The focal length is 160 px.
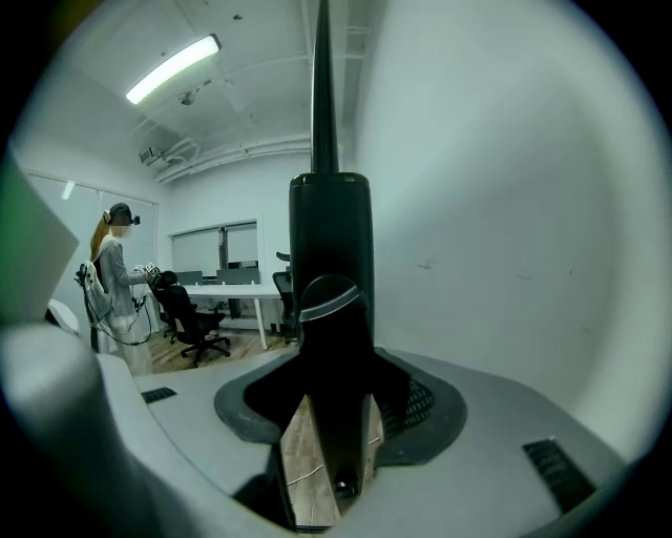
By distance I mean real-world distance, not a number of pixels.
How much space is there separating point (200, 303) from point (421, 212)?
351.9 cm

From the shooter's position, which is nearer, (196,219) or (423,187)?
(423,187)

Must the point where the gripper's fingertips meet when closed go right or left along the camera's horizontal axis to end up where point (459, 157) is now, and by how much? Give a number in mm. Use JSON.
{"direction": "right", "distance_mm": 374}

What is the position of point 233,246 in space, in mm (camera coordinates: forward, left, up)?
(2444, 1778, 381)

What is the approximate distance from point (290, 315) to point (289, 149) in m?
2.441

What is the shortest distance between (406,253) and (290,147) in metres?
2.419

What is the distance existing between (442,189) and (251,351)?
2.328 m

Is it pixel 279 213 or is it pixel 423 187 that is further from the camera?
pixel 279 213

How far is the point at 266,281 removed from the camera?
7.780 feet

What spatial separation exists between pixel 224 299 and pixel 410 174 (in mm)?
3165

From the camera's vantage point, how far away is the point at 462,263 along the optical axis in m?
0.406

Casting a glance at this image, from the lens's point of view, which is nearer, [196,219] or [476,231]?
[476,231]

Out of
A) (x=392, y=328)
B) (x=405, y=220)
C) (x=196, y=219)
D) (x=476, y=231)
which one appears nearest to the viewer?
(x=476, y=231)

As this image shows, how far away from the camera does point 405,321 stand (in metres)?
0.814

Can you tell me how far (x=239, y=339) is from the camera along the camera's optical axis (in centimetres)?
200.0

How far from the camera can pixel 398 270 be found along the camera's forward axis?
92.3 cm

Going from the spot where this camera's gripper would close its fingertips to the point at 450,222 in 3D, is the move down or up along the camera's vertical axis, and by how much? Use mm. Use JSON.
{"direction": "up", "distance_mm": 204}

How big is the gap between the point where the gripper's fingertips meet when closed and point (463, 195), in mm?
532

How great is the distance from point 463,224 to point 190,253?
12.562 feet

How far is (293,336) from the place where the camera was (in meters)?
2.127

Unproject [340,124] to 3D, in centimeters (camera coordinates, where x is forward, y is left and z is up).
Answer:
(226.9, -7.0, 258.3)

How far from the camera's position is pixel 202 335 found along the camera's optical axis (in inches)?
52.79

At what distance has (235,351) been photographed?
1.695m

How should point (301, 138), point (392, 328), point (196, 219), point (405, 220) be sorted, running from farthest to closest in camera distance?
point (196, 219) > point (301, 138) > point (392, 328) > point (405, 220)

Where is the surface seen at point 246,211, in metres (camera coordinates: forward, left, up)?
(2.333, 1.495, 0.938)

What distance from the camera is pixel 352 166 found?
237.1 cm

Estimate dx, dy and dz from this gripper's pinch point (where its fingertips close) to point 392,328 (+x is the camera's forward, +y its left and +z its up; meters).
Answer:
(0.920, -0.389, -0.361)
